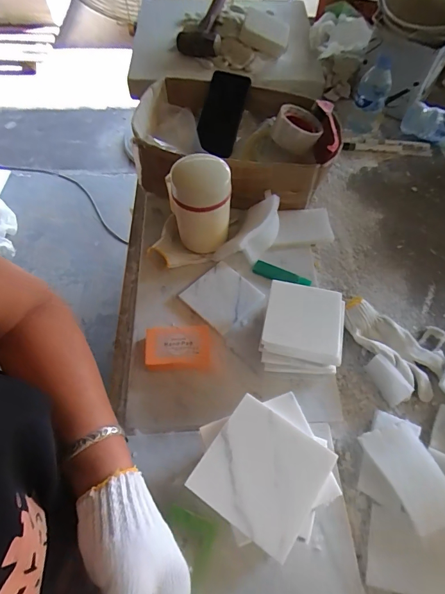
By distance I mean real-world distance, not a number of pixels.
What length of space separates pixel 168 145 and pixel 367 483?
2.038 feet

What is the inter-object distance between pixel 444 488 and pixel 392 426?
8.7 cm

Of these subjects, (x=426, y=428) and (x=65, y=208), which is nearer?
(x=426, y=428)

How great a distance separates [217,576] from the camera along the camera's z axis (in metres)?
0.434

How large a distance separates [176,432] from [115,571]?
252 mm

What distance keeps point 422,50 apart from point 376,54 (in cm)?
9.3

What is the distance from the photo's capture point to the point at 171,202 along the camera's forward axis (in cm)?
65.3

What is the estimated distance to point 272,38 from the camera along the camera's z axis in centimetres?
80.9

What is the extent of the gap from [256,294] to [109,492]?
388mm

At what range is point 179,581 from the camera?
0.277 metres

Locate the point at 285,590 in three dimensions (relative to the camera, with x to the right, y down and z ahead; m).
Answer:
(0.072, 0.333, 0.425)

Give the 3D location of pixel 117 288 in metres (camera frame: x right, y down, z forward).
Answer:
(-0.428, -0.033, 1.529)

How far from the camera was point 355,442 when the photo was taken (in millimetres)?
513

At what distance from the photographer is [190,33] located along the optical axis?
2.594ft

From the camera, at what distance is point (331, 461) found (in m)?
0.340

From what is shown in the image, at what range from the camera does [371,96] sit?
747 mm

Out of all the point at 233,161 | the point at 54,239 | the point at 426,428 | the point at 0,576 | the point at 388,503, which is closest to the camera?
the point at 0,576

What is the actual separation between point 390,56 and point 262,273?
0.484 meters

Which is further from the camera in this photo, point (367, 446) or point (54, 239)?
point (54, 239)

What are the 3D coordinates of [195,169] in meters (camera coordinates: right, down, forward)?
(-0.041, -0.197, 0.576)

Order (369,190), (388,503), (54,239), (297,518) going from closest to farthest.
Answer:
1. (297,518)
2. (388,503)
3. (369,190)
4. (54,239)

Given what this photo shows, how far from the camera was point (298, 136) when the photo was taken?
64.2cm

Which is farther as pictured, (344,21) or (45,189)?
(45,189)
